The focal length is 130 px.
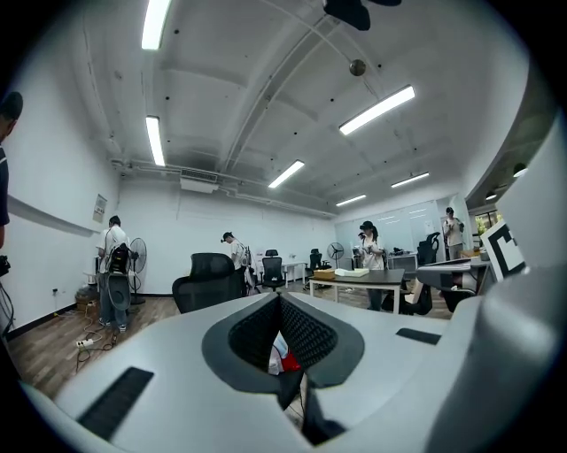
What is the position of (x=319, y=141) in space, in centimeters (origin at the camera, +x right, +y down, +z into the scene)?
(93.8, -206.3, 284.6)

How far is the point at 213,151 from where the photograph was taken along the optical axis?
277.4cm

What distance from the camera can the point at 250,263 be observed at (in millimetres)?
2850

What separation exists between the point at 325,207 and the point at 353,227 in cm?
154.7

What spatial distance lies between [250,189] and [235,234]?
1454 mm

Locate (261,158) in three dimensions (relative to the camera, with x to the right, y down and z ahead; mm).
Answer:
(-510, -1842, 3398)

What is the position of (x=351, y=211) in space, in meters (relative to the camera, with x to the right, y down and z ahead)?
(3.268, -0.704, 5.739)

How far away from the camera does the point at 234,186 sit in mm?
3590

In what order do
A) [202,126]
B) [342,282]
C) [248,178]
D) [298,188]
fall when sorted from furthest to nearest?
[298,188] > [248,178] > [202,126] > [342,282]

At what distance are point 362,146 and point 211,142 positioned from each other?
3770 mm

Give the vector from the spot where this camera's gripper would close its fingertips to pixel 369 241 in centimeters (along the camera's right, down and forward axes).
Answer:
(147.9, 21.1, 186.9)

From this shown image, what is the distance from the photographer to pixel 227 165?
3431mm

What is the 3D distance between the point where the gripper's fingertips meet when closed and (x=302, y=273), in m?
4.957

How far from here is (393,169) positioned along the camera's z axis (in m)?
3.753

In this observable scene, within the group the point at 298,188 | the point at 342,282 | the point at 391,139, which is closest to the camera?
the point at 342,282

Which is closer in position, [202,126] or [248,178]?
[202,126]

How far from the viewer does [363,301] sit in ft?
7.698

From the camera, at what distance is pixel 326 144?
296.0 cm

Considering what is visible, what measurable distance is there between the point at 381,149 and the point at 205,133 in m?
4.474

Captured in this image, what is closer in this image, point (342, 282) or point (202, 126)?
point (342, 282)

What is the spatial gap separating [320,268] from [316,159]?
3837 mm

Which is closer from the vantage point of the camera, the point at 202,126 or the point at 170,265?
the point at 202,126

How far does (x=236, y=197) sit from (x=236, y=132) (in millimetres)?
1989

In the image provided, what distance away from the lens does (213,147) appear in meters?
2.648

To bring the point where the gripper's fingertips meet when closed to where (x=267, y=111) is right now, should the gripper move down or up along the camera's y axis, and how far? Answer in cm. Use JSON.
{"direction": "up", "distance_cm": 217.1}

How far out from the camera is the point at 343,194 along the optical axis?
234.04 inches

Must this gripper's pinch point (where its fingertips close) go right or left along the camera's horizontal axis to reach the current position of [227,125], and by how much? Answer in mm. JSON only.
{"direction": "left", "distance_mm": 1044}
